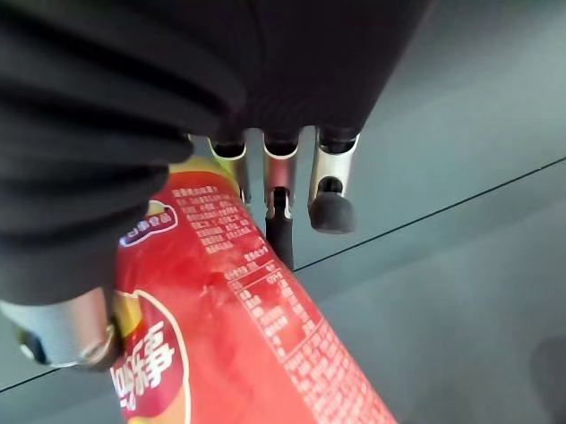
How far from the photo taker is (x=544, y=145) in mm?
298

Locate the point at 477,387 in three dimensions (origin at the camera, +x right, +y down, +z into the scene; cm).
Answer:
(16.9, 15.3, 24.5)

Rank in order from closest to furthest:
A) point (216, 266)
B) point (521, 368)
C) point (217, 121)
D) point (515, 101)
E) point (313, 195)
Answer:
point (217, 121)
point (216, 266)
point (313, 195)
point (521, 368)
point (515, 101)

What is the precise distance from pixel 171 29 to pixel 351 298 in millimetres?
267

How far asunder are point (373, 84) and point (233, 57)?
0.033 meters

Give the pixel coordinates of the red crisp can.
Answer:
[257,337]

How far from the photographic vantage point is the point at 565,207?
28.2 centimetres

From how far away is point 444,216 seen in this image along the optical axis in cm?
28.5

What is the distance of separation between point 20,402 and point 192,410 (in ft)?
1.147

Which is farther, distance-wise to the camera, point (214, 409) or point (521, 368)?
point (521, 368)

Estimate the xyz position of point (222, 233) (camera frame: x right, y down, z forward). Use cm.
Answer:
(-2.2, 0.8, 9.9)

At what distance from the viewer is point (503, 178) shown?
292mm

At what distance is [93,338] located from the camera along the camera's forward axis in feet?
0.227

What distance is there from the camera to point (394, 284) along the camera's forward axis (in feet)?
0.891

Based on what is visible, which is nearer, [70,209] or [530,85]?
[70,209]

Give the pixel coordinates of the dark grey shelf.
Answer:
[462, 177]

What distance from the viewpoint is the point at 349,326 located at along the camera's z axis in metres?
0.264

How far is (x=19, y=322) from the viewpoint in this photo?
2.35 inches

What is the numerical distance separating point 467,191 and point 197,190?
0.928 ft
